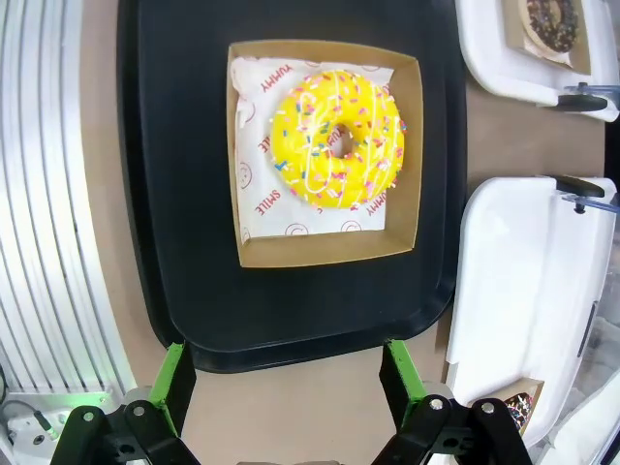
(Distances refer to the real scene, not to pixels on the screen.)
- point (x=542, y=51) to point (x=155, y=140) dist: 0.364 m
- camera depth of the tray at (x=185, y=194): 0.237 m
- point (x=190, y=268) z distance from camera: 0.251 m
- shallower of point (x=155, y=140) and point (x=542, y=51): point (x=155, y=140)
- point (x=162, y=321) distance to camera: 0.248 m
